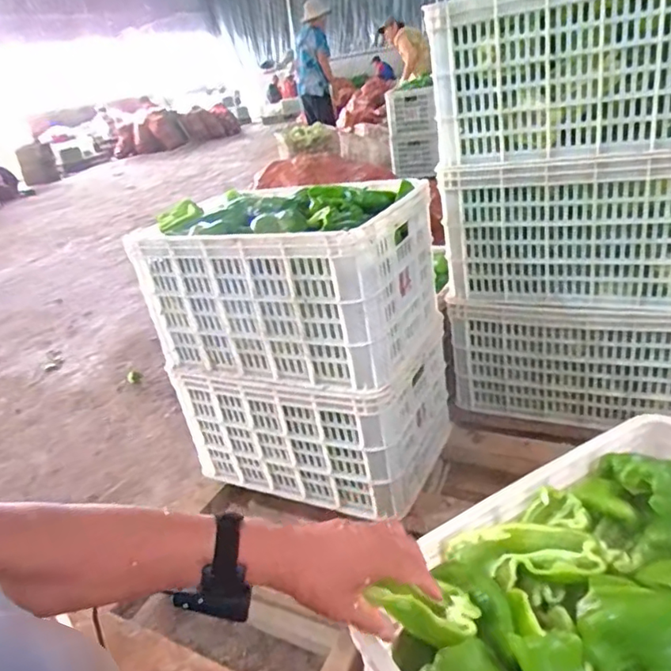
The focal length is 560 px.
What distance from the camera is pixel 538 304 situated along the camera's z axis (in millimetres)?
1142

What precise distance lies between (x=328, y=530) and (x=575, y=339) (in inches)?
30.90

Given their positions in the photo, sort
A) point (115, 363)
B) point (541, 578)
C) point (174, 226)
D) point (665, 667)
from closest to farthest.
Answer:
1. point (665, 667)
2. point (541, 578)
3. point (174, 226)
4. point (115, 363)

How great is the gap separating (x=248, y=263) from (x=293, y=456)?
41.1 cm

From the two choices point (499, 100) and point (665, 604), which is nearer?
point (665, 604)

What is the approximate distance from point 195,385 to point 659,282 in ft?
3.01

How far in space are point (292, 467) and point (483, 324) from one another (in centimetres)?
51.3

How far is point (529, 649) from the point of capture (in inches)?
18.48

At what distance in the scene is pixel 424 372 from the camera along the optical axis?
1.12 meters

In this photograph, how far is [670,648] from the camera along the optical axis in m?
0.47

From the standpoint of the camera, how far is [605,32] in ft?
2.86

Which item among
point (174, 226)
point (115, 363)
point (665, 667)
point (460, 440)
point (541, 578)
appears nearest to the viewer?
point (665, 667)

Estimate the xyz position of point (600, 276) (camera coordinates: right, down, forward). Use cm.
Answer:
(50.3, -11.2, 105.9)

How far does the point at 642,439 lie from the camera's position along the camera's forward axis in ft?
2.48

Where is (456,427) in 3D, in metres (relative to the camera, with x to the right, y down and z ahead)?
(0.287, 0.219, 1.326)

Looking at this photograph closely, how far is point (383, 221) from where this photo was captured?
2.928 ft

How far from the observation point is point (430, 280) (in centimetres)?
111.5

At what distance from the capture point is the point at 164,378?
216.2 centimetres

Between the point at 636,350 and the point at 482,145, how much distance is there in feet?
1.62

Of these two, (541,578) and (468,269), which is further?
(468,269)

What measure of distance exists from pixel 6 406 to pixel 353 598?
2.12 metres

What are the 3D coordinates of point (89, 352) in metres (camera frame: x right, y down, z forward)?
(-1.085, 0.075, 2.452)

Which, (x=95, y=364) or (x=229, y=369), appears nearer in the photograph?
(x=229, y=369)
